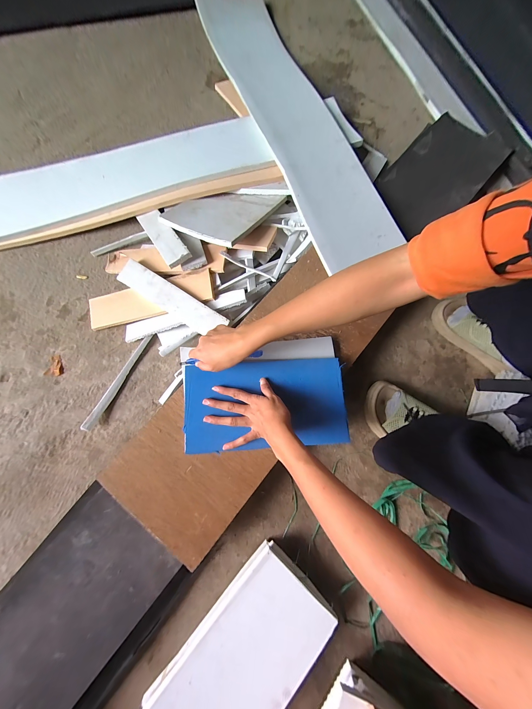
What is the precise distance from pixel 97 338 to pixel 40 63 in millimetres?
930

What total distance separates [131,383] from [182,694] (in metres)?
0.501

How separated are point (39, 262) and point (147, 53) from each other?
0.797 metres

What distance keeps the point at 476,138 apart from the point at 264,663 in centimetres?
128.1

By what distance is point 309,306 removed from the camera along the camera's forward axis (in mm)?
287

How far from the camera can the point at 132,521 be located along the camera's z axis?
15.44 inches

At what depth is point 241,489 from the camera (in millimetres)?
398

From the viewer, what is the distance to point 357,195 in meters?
0.538

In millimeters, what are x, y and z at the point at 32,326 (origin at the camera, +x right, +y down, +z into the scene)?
(-528, -62, 518)

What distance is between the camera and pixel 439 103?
0.735 meters

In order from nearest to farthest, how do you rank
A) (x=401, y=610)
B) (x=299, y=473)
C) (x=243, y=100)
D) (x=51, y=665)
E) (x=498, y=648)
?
(x=498, y=648), (x=401, y=610), (x=299, y=473), (x=51, y=665), (x=243, y=100)

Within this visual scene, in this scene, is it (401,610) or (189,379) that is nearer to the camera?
(401,610)

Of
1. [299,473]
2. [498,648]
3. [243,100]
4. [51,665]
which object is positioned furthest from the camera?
[243,100]

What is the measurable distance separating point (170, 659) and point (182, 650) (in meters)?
0.025

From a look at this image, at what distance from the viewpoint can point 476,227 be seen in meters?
0.183

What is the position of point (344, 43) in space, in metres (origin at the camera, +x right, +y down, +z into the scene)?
(0.297, -1.173, 0.864)

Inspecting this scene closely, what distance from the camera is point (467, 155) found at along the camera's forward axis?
0.629 m

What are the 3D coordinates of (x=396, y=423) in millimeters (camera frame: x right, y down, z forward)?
(253, 134, 444)

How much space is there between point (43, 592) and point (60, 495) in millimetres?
140

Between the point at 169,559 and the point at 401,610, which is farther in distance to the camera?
the point at 169,559

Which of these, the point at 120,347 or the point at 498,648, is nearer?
the point at 498,648

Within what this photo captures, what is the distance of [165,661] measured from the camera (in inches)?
14.74

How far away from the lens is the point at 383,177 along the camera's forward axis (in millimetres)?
613
